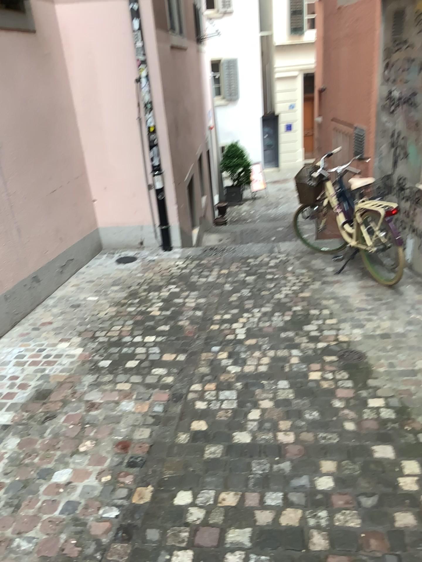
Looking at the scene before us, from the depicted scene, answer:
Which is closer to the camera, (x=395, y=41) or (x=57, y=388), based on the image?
(x=57, y=388)

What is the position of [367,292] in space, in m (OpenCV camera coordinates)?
(1.42, 0.16, 4.22)

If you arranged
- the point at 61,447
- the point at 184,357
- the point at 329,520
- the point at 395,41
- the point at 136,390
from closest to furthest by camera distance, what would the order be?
the point at 329,520 → the point at 61,447 → the point at 136,390 → the point at 184,357 → the point at 395,41

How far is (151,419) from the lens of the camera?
8.77ft

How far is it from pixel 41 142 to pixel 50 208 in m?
0.66

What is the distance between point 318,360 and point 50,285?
9.33 ft

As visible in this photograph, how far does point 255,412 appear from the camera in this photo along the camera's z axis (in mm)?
2652

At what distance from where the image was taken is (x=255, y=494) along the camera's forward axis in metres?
2.06

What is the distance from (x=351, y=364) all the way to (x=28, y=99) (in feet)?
12.3

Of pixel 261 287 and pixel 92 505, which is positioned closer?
pixel 92 505

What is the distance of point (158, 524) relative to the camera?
1.94 m

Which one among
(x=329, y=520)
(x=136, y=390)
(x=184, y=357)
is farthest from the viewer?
(x=184, y=357)

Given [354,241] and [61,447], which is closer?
[61,447]

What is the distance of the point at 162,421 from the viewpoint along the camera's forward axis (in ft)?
8.68

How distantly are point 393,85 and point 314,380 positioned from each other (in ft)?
9.82

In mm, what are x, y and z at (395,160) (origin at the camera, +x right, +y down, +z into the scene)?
(1793, -1108, 4500)

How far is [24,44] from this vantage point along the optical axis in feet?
14.4

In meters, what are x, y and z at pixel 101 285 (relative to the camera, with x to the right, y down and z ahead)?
(-1.15, 0.11, 4.93)

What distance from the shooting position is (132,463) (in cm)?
233

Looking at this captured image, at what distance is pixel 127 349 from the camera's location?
3527mm

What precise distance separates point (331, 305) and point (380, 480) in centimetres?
208

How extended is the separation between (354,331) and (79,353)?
6.77 feet

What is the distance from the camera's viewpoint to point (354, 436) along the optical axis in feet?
7.73
